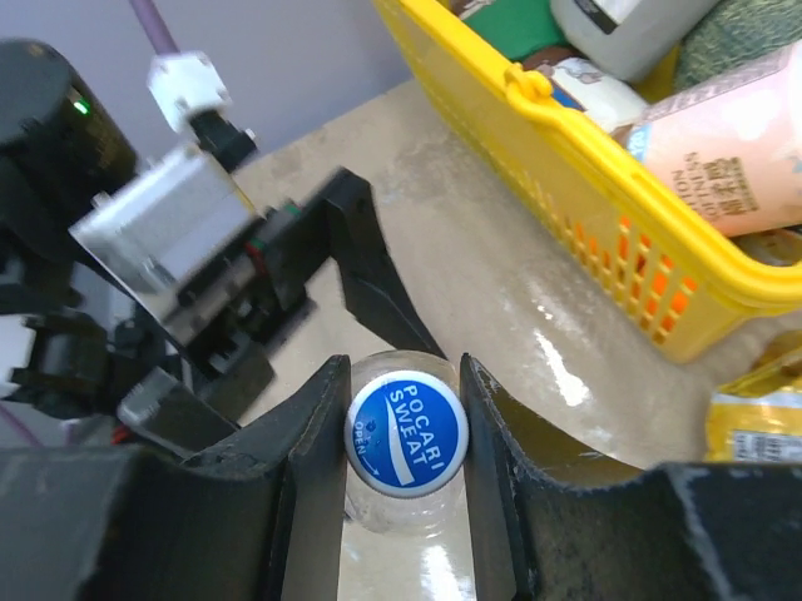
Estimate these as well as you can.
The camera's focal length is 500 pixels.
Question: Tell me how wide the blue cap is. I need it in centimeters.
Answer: Edge to edge, the blue cap spans 2.8 cm.

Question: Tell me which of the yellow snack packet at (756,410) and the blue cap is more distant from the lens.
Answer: As for the yellow snack packet at (756,410) and the blue cap, the farther away is the yellow snack packet.

